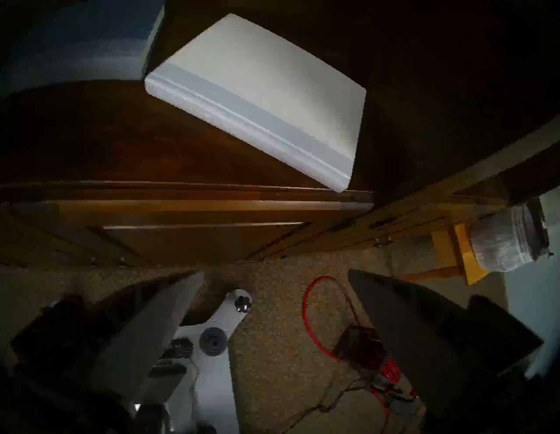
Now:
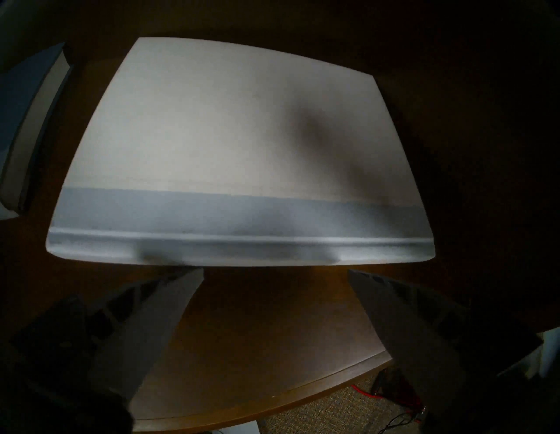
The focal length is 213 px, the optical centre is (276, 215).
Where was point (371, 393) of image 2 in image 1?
[333, 354]
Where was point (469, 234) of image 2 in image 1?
[397, 144]
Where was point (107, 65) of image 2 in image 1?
[198, 18]
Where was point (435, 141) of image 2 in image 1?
[385, 97]
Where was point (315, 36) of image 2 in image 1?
[327, 31]
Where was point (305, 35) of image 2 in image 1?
[320, 29]
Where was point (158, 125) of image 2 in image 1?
[242, 54]
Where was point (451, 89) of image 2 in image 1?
[397, 68]
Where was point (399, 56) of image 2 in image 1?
[374, 50]
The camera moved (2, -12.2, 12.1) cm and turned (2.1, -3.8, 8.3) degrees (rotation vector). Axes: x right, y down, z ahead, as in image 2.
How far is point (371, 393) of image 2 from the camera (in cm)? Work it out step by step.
Match in image 1: (333, 354)
Lens distortion: too large to triangulate
Depth by eye ≈ 78.6 cm
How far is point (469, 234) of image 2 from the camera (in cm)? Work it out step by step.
Match in image 1: (397, 144)
Lens distortion: too large to triangulate
Depth by eye ≈ 13.6 cm
